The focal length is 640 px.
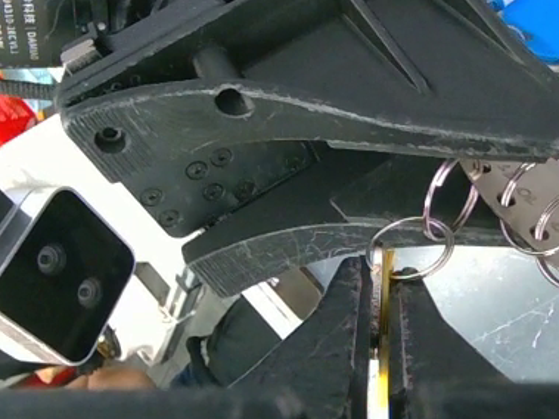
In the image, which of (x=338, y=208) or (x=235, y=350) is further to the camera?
(x=235, y=350)

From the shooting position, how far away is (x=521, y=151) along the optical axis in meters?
0.12

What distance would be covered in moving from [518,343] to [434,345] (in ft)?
1.71

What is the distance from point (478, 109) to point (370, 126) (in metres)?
0.02

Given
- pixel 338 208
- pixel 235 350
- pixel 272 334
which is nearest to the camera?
pixel 338 208

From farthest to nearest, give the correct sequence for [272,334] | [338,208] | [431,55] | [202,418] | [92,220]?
1. [272,334]
2. [92,220]
3. [338,208]
4. [431,55]
5. [202,418]

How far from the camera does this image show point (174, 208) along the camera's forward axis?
7.56 inches

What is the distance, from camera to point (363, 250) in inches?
7.21

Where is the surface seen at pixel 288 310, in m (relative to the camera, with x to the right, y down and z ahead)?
(0.014, 0.123, 0.793)

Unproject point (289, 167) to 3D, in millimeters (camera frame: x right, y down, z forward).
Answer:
(4, -13, 192)

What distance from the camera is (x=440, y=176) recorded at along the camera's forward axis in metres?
0.16

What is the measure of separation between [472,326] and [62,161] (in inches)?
18.85

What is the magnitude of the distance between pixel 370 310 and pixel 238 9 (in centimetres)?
8.8

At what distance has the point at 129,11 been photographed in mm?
241

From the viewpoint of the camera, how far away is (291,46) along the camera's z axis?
166mm

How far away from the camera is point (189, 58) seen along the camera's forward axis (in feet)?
0.54

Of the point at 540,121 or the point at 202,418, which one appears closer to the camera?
the point at 202,418

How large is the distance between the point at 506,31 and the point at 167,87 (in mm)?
80

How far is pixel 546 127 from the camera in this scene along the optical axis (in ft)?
0.41

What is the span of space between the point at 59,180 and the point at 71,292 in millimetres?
33

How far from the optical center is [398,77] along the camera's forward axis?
0.15 meters

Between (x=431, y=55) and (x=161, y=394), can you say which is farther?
(x=431, y=55)

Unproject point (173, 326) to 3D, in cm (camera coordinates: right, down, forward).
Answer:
(-15.3, 17.6, 100.9)
